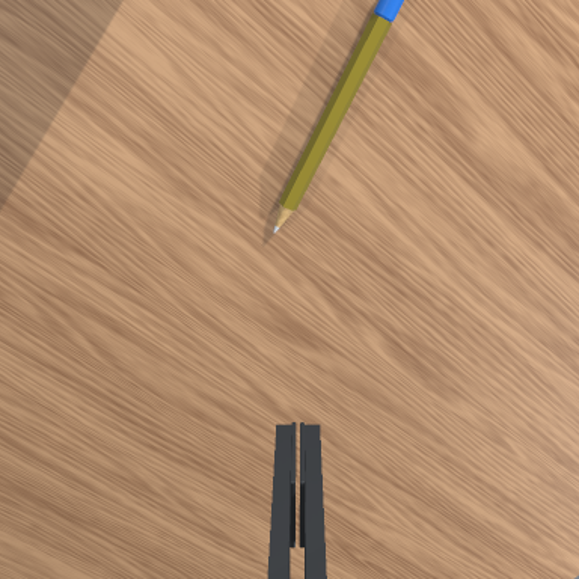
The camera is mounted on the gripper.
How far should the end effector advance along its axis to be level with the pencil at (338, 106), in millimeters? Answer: 172 millimeters.
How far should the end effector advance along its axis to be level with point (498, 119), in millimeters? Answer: 182 millimeters.
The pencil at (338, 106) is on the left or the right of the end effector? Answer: Right.
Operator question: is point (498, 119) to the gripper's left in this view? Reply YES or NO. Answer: NO.
